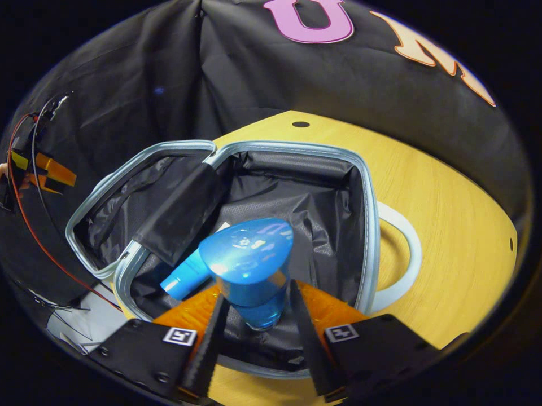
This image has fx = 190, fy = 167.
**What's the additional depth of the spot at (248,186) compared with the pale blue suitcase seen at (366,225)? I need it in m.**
0.128 meters

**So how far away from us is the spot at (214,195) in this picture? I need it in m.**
0.235 meters

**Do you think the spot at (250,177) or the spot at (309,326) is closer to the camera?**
The spot at (309,326)

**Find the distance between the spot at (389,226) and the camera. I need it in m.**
0.226 meters

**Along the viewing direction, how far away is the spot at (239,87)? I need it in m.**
0.660 meters

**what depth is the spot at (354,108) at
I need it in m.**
0.453 meters

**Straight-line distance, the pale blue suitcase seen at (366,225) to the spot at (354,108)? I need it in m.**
0.498 meters

